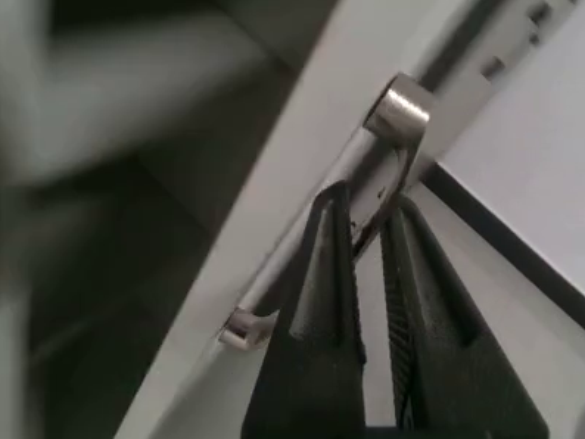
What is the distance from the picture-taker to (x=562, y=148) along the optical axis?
1.024 meters

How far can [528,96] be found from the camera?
921mm

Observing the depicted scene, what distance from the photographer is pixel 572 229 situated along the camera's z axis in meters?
1.025

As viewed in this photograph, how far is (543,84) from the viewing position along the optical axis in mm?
936

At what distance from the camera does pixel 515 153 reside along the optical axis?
93.3 cm

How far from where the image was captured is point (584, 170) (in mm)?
1030
